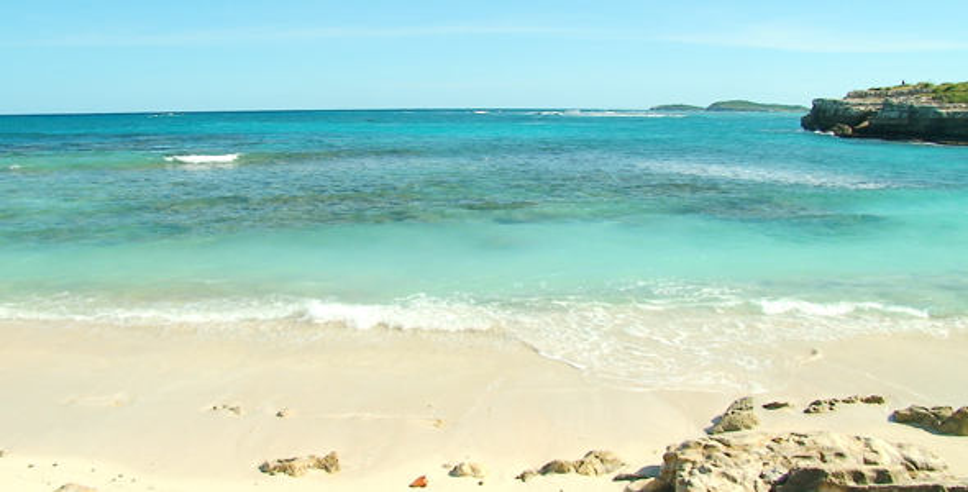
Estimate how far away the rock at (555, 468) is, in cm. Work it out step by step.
Endpoints: (539, 469), (575, 468)
Real size ≈ 29.7 cm
Size in pixels = √((575 − 539)² + (469 − 468)²) = 36 px
Focal length ≈ 650 px
Distance from the camera = focal length × real size ÷ size in pixels = 650 × 29.7 ÷ 36 = 536.2 cm
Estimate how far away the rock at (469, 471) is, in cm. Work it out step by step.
Endpoints: (450, 470), (486, 471)
Real size ≈ 29.4 cm
Size in pixels = √((486 − 450)² + (471 − 470)²) = 36 px
Distance from the camera = focal length × real size ÷ size in pixels = 650 × 29.4 ÷ 36 = 530.8 cm
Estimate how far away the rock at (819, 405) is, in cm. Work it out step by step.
Endpoints: (804, 408), (837, 406)
Real size ≈ 32.6 cm
Size in pixels = √((837 − 804)² + (408 − 406)²) = 33 px
Distance from the camera = focal length × real size ÷ size in pixels = 650 × 32.6 ÷ 33 = 642.1 cm
